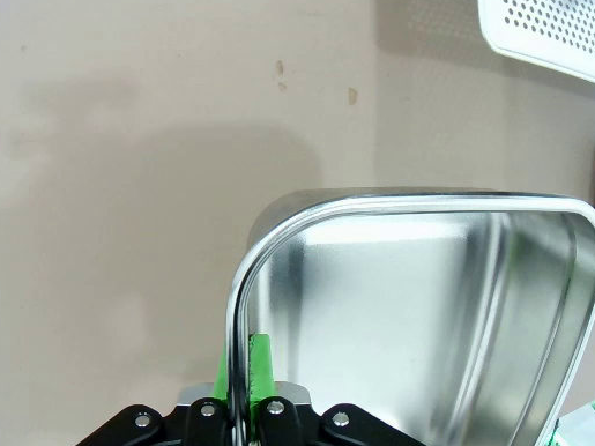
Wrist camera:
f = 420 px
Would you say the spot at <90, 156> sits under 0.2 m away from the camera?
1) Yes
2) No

2)

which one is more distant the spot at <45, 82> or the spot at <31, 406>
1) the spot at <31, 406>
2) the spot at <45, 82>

1)

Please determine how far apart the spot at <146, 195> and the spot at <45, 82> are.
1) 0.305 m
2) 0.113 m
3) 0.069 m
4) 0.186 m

2)

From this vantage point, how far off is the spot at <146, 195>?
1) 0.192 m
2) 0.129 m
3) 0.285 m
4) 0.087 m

3)

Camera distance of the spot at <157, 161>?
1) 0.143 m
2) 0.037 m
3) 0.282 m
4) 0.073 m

3)

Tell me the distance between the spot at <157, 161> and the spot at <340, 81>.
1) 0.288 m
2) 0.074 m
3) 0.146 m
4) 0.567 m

3)

